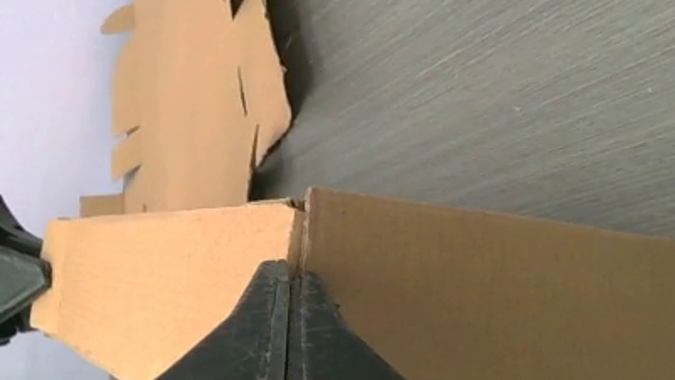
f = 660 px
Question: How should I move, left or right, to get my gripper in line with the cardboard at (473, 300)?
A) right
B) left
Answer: A) right

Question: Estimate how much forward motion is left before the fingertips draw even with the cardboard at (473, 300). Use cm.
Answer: 0.7 centimeters

